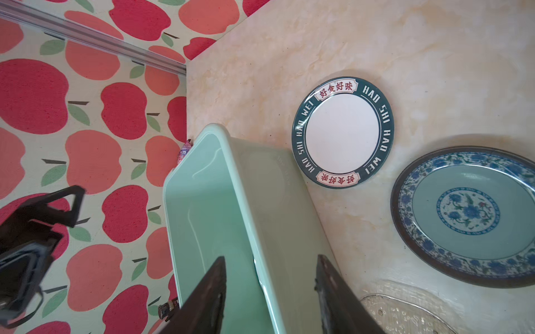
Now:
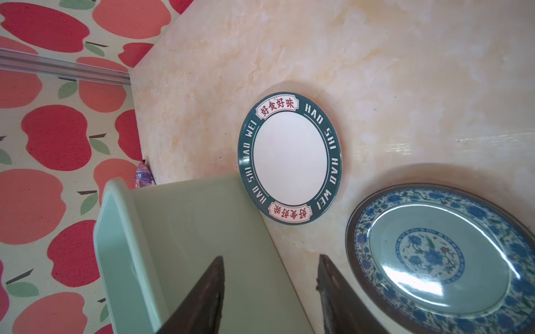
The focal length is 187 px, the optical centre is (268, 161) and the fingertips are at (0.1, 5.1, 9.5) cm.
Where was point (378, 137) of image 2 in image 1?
[427, 113]
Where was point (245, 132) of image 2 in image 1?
[301, 111]
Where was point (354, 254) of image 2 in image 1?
[398, 212]
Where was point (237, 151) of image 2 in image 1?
[291, 128]
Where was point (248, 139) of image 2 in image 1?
[304, 117]
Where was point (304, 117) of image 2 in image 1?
[361, 98]
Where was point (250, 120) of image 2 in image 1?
[308, 101]
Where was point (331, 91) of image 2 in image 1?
[386, 78]
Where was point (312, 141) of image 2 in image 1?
[366, 118]
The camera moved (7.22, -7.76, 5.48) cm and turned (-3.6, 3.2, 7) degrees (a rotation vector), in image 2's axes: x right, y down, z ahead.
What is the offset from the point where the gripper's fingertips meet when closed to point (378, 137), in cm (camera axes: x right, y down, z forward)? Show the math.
Match in image 1: (427, 113)
Lens distortion: small, but non-square pixels can throw off triangulation
Depth ≈ 21.1 cm
Right of the camera = (x - centre x) * depth / focal length = (378 - 268) * 21.1 / 187 = 12.4 cm
Down from the camera = (y - centre y) * depth / focal length = (137 - 161) * 21.1 / 187 = -2.7 cm
From the fingertips = (right, down, depth) - fingertips = (12.4, -2.7, 21.1) - (0.1, 5.1, 9.5) = (12.3, -7.8, 11.6) cm
Would closing now pinch that exact spot? no
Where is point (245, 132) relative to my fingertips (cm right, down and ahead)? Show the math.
Match in image 1: (301, 111)
Lens distortion: small
Corrected for the turn = (301, 111) rotated by (3.6, -3.2, -7) degrees = (284, 96)
Parallax in x = 284 - 245 = 39 px
Pixels from centre = 284 - 268 = 16 px
Depth = (focal length * move right - pixels from centre * move ahead) / parallax = (187 * 7.22 - 16 * 5.48) / 39 = (1350.14 - 87.68) / 39 = 1262.46 / 39 = 32.4 cm
Right of the camera ≈ -3.9 cm
Down from the camera ≈ -4.7 cm
From the fingertips = (right, down, depth) - fingertips = (-3.9, -4.7, 32.4) - (0.1, 5.1, 9.5) = (-4.0, -9.8, 22.9) cm
Would closing now pinch that exact spot? no
